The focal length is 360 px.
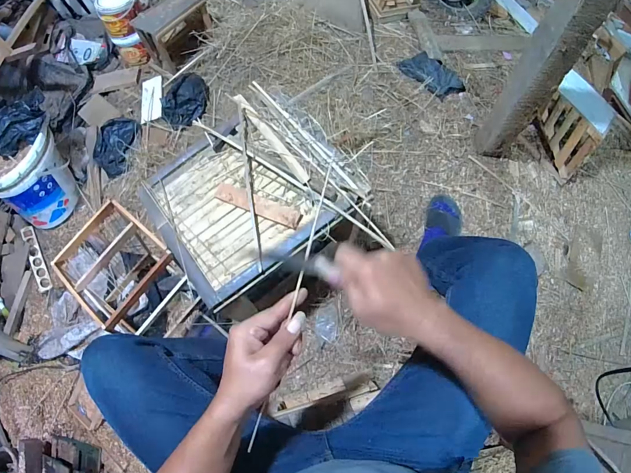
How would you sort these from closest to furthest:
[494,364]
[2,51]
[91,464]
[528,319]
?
[494,364], [528,319], [91,464], [2,51]

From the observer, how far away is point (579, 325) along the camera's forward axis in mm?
878

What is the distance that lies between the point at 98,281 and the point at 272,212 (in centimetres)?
67.3

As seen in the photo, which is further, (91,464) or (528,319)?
(91,464)

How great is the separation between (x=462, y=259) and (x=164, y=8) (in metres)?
1.279

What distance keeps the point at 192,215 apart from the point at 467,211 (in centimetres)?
78.5

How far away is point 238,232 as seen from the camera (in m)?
0.699

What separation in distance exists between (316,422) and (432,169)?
0.807 metres

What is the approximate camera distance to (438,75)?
46.19 inches

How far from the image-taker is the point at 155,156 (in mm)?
1126

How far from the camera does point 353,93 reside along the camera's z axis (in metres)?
1.193

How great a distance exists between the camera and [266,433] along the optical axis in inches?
19.72

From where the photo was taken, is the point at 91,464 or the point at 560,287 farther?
the point at 560,287

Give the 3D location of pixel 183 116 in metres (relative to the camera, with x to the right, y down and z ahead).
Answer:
(-0.465, -0.434, 1.174)

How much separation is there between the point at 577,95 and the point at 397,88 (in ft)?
2.127

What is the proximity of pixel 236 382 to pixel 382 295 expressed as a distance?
0.178 m

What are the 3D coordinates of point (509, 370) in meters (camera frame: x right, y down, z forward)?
(0.215, 0.143, 0.331)

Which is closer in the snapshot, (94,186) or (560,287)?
(560,287)

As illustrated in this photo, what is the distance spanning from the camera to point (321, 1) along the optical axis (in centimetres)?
123.0

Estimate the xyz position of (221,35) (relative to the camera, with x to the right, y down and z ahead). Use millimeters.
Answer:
(-346, -795, 1223)

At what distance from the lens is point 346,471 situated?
40.4cm

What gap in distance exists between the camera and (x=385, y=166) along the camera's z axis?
1.120 meters

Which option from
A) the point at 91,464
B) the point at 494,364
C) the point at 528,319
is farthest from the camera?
the point at 91,464
